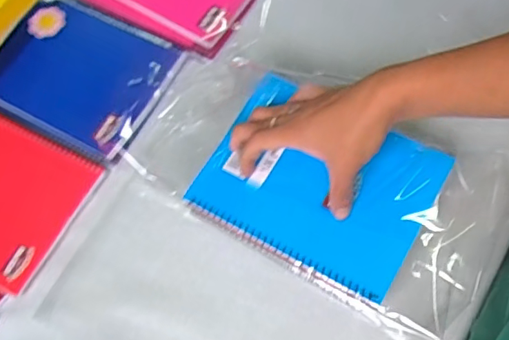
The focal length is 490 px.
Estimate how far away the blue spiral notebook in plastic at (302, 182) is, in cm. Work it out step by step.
Edge pixels: (225, 132), (417, 237)
Actual span ≈ 19.1 cm
Apparent span = √((417 − 225)² + (237 − 132)²) = 219 px
Depth = focal length × actual span ÷ apparent span = 490 × 19.1 ÷ 219 = 42.7 cm
